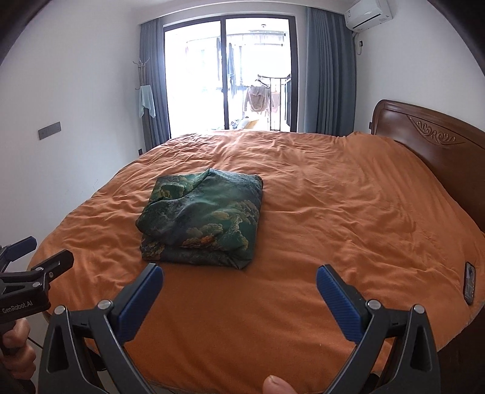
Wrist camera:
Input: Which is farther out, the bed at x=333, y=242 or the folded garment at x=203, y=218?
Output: The bed is the farther one.
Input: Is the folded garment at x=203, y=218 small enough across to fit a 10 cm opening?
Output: No
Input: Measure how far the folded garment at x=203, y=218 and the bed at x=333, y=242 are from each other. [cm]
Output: Looks like 32.2 cm.
